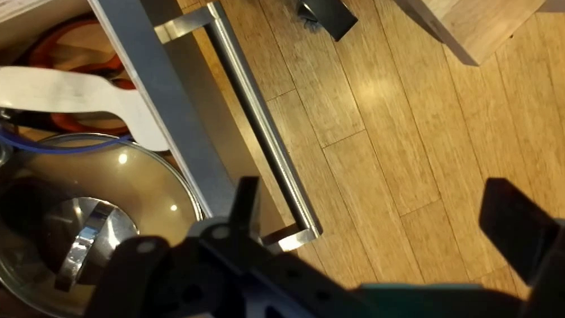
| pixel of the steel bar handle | x=266, y=126 |
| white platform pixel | Not in this picture. |
